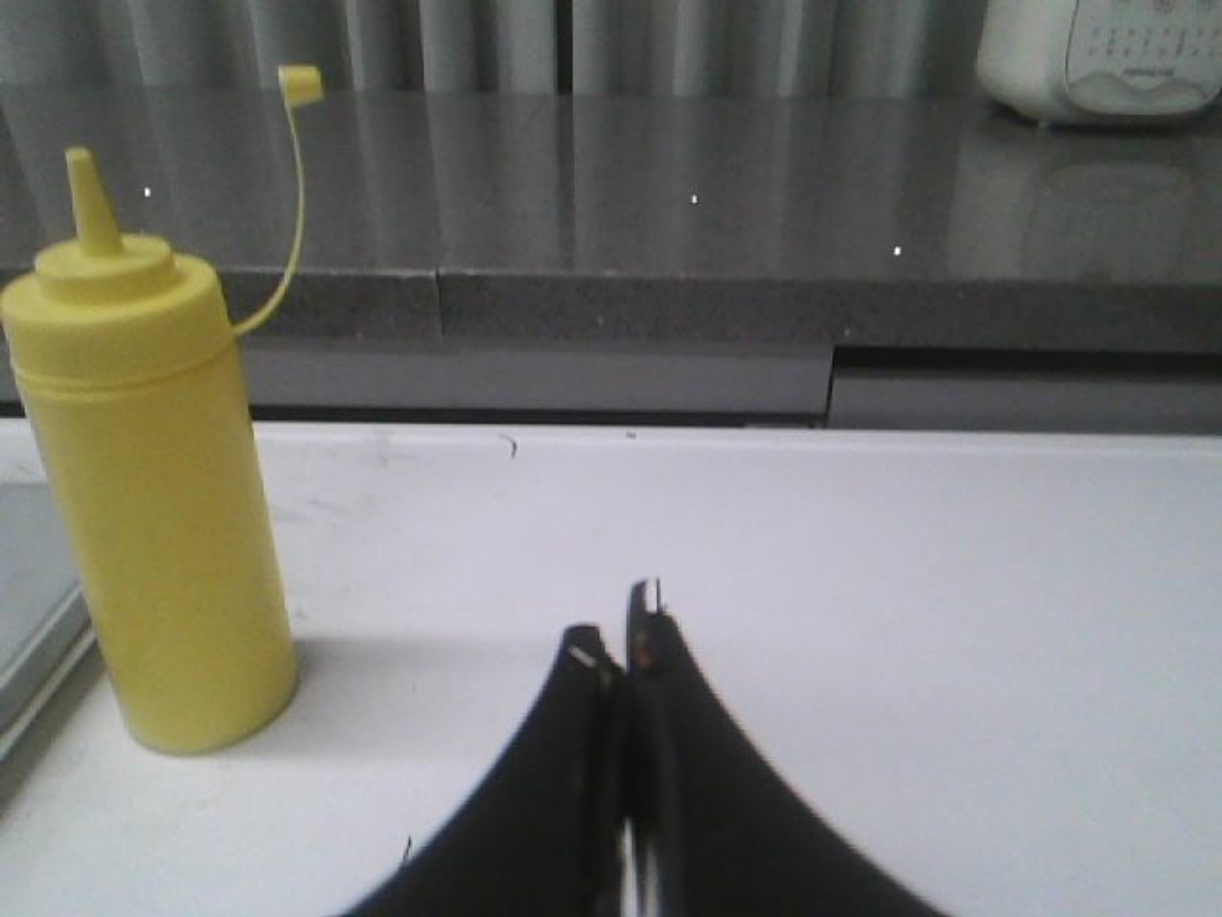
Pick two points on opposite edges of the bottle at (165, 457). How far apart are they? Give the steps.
Real span: about 20.3 cm
Edges: (70, 152), (251, 729)
Span in pixels = sqrt((251 - 70)^2 + (729 - 152)^2) = 605 px
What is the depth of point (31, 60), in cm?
103.3
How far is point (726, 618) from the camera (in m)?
0.412
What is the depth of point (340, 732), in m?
0.351
